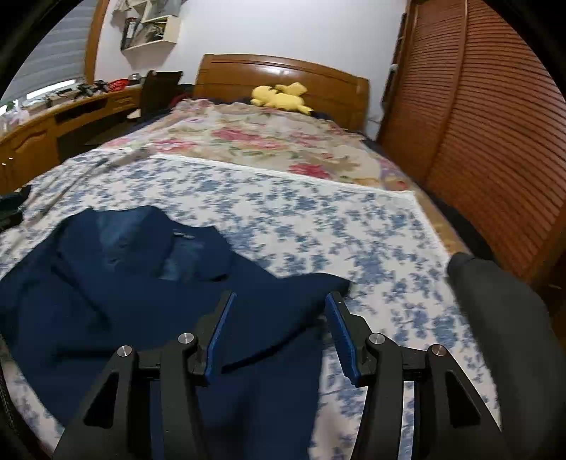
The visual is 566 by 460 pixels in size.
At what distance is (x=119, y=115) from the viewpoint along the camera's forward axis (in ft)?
3.63

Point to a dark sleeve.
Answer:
(502, 318)

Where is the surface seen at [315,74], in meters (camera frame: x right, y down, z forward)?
(0.263, -1.383, 1.415)

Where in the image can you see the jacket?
(123, 276)

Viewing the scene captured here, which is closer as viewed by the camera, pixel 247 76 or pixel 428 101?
pixel 428 101

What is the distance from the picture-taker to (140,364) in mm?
61

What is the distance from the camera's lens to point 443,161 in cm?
72.7

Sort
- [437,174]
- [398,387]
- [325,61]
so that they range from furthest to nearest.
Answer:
[325,61] → [437,174] → [398,387]

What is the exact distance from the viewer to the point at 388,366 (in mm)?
61

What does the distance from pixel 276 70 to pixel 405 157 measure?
1.24 m

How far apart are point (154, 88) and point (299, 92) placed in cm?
111.2

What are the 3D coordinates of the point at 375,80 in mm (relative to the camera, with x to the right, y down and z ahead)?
(802, -1409, 1397)

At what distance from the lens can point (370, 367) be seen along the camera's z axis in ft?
0.21

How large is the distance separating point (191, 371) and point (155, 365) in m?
0.02

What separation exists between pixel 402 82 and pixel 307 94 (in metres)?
0.78

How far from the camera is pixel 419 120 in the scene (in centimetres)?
90.6

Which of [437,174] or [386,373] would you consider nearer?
[386,373]

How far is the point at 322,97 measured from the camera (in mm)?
1512

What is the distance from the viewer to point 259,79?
56.03 inches
